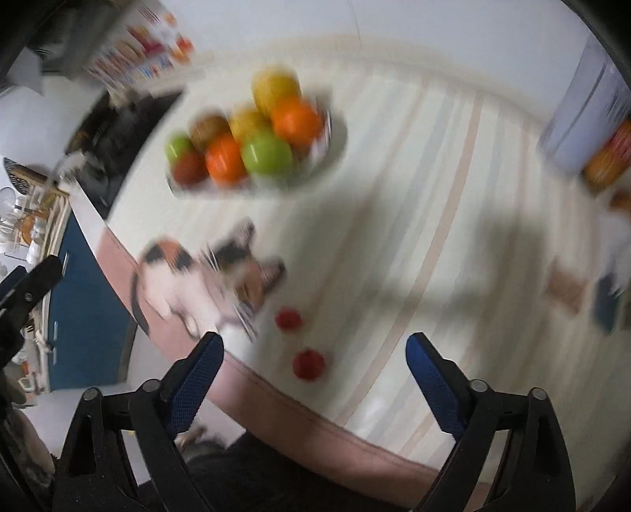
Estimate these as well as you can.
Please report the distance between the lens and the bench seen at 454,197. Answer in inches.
9.2
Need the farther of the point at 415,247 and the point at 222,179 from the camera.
point at 222,179
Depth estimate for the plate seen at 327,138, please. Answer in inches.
10.2
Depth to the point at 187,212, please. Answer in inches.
13.3
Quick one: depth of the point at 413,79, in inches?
10.8
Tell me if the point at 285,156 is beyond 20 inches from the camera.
No.
